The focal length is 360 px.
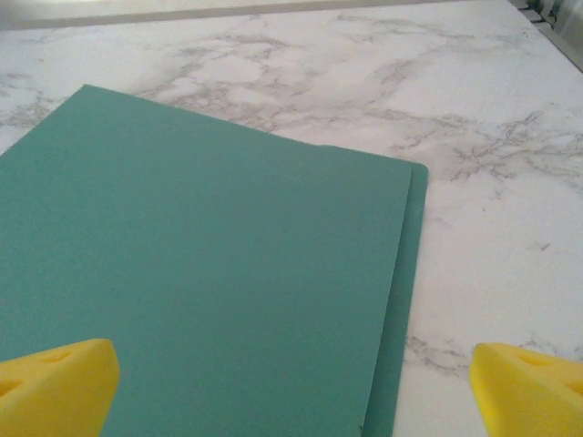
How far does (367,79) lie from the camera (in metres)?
0.279

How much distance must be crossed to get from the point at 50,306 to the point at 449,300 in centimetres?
18.8

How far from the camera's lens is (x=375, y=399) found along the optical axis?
0.140 metres

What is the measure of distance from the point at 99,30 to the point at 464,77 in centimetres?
34.0

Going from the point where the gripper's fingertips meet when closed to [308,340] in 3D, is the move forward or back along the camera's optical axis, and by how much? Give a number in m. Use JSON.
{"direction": "forward", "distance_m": 0.063}

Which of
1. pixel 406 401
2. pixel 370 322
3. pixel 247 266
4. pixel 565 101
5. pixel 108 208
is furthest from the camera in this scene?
pixel 565 101

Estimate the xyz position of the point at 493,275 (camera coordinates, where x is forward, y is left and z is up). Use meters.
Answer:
(0.172, -0.097, -0.026)

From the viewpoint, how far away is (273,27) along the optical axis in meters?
0.338

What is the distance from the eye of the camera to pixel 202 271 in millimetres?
178

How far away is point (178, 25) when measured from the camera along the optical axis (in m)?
0.350

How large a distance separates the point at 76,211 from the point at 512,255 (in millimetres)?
238

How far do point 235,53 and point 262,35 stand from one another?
0.126 feet

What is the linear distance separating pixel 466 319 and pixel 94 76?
32.6cm

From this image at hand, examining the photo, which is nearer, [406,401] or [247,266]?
[406,401]

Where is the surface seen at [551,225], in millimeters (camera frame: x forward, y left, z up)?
(188, -138, -2)

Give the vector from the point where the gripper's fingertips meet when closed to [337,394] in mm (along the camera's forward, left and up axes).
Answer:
(49, -18, -33)

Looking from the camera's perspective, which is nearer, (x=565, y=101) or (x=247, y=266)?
(x=247, y=266)

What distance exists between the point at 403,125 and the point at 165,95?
0.592 feet

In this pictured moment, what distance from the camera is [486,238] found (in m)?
0.185

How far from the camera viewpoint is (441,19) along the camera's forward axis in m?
0.337

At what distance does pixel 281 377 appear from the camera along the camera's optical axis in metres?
0.147

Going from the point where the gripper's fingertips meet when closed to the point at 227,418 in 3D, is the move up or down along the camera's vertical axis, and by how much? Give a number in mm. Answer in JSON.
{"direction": "down", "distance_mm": 40}

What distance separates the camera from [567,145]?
0.741 feet

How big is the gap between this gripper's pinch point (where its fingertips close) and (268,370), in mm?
62

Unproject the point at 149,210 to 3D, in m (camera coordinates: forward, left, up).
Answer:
(0.204, 0.081, 0.006)

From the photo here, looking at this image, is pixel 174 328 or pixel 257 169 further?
pixel 257 169

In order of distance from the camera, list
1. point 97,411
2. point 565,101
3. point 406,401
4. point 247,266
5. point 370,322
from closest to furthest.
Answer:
1. point 97,411
2. point 406,401
3. point 370,322
4. point 247,266
5. point 565,101
